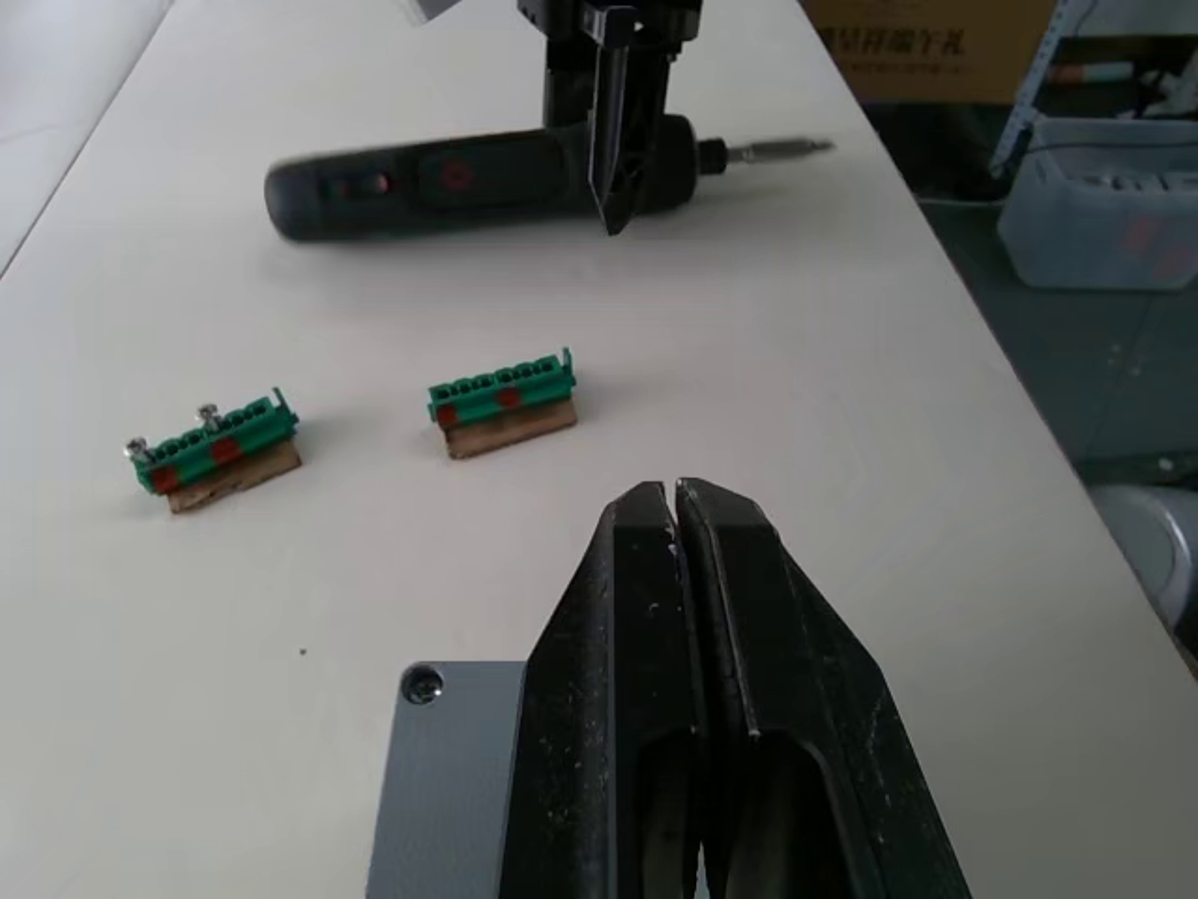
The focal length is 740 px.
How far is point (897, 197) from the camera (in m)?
0.331
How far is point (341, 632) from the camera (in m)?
0.212
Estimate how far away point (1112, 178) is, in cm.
115.0
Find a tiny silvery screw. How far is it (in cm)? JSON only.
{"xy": [135, 450], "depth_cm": 22.5}
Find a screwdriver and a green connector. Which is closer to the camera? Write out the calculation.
Screwdriver: at (468, 182), depth ≈ 29.6 cm
Green connector: at (468, 401), depth ≈ 24.1 cm
Comparison: 24.1 < 29.6
Closer: green connector
